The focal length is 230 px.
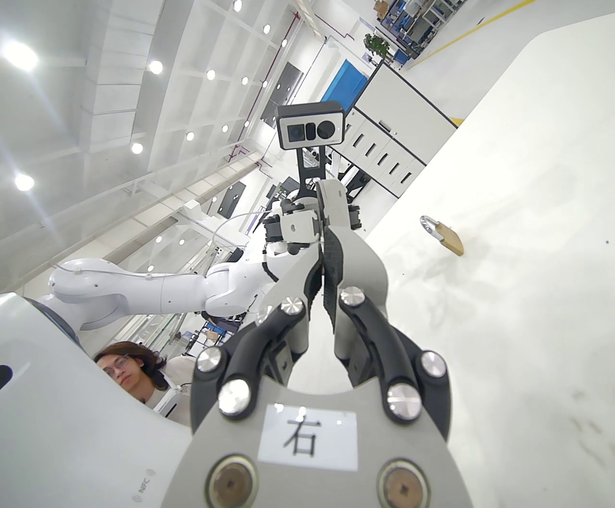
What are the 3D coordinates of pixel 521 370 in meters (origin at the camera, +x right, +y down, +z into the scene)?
(0.168, 0.099, 0.169)

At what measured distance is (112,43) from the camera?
232.9 centimetres

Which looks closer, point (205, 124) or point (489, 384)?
point (489, 384)

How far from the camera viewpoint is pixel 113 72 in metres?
2.551

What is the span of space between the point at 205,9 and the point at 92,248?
167.11 inches

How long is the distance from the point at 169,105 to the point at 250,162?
2441 millimetres

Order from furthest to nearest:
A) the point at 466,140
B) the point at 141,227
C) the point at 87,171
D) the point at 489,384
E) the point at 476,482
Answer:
1. the point at 141,227
2. the point at 87,171
3. the point at 466,140
4. the point at 489,384
5. the point at 476,482

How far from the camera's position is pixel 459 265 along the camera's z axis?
28.5cm

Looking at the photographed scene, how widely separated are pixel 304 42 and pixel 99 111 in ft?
16.862

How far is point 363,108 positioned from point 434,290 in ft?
6.315

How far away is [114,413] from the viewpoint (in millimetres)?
305

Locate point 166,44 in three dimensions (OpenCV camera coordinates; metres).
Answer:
(-2.046, -2.869, 2.970)

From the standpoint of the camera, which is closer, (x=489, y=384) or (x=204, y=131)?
(x=489, y=384)

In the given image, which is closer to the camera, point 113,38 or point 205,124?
point 113,38

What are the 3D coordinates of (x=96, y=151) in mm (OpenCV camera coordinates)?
(-3054, -1353, 3008)

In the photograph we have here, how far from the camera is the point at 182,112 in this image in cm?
400.7

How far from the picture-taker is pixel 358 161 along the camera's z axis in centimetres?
196.4

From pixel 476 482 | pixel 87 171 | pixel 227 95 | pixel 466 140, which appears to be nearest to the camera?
pixel 476 482

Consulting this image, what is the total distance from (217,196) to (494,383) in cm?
642.2

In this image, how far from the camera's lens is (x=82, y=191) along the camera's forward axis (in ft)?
10.454

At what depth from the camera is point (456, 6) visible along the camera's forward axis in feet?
12.982

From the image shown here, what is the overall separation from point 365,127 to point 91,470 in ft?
7.149

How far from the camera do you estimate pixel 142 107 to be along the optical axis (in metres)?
3.266
